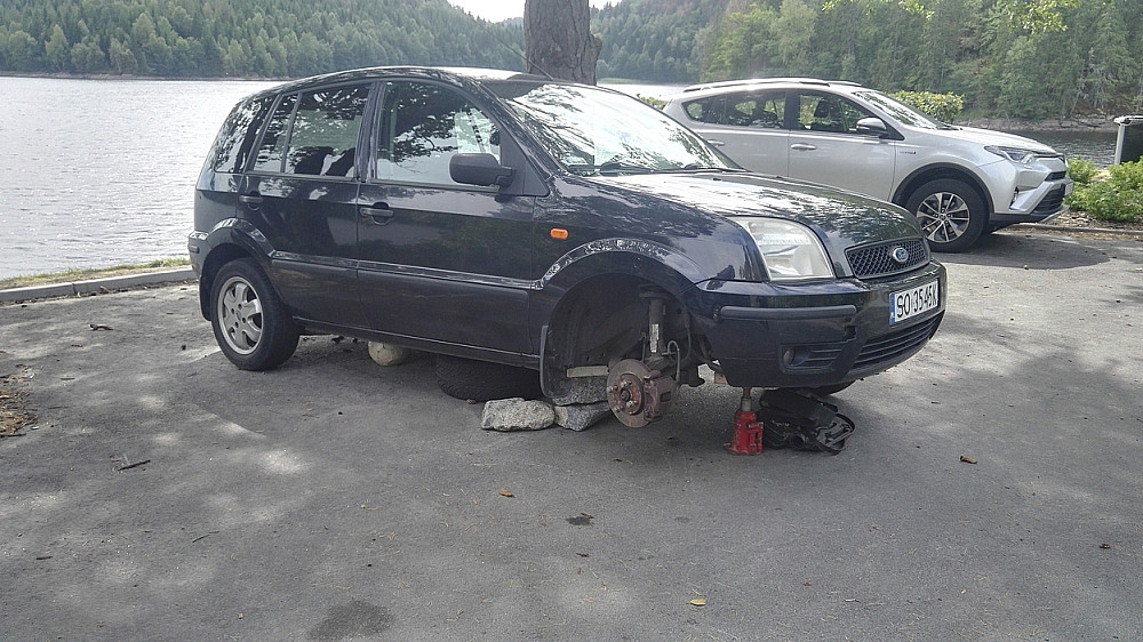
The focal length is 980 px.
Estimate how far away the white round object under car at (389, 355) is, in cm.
617.2
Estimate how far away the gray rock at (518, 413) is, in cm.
509.0
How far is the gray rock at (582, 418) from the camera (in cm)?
507.4
